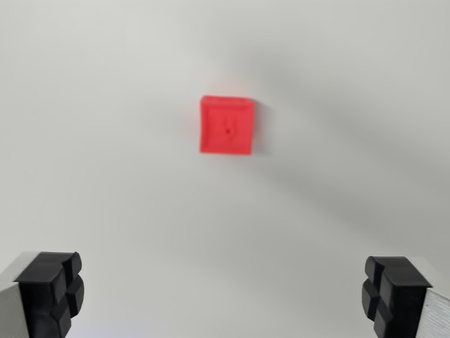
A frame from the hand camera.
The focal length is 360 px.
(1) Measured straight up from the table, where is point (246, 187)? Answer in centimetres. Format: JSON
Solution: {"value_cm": 0.0}
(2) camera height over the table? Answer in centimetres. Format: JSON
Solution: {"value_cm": 40.0}
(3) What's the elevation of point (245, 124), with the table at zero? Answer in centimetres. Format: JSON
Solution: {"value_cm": 4.5}
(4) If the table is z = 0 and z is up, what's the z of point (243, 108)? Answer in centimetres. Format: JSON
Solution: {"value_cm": 4.3}
